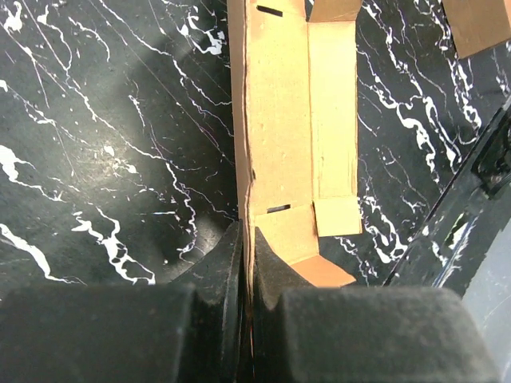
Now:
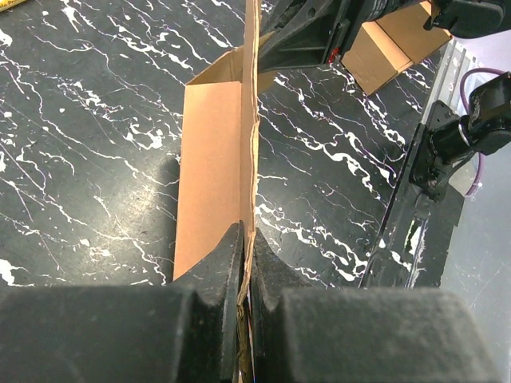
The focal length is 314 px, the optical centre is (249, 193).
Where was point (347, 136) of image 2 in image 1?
[425, 102]
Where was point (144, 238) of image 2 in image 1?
[180, 162]
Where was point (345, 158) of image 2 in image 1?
[416, 126]
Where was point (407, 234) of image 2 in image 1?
[452, 227]
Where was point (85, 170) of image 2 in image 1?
[123, 59]
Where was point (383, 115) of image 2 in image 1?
[468, 87]
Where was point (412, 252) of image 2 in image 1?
[452, 247]
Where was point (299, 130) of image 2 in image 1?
[377, 79]
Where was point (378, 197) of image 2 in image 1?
[436, 179]
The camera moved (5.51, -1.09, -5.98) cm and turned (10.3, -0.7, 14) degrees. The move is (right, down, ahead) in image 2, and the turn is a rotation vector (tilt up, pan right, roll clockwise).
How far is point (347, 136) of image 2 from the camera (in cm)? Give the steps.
Match in image 1: (425, 102)
Lens distortion: small
With the camera's turn undone = (425, 102) rotated by (-10.3, 0.7, -14) degrees = (402, 122)
Disparity in x = 402 − 347 = 55 px
Pixels from centre = 402 − 249 = 153 px
Depth = (focal length × move right − pixels from centre × move ahead) / disparity = (314 × 5.51 − 153 × (-5.98)) / 55 = (1730.14 − (-914.94)) / 55 = 2645.08 / 55 = 48.1 cm
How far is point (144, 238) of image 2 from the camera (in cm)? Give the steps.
Match in image 1: (180, 162)
Lens distortion: small
With the camera's turn undone = (180, 162) rotated by (-10.3, 0.7, -14) degrees = (185, 235)
Disparity in x = 185 − 144 = 41 px
Pixels from centre = 185 − 249 = -64 px
Depth = (focal length × move right − pixels from centre × move ahead) / disparity = (314 × 5.51 − (-64) × (-5.98)) / 41 = (1730.14 − 382.72) / 41 = 1347.42 / 41 = 32.9 cm
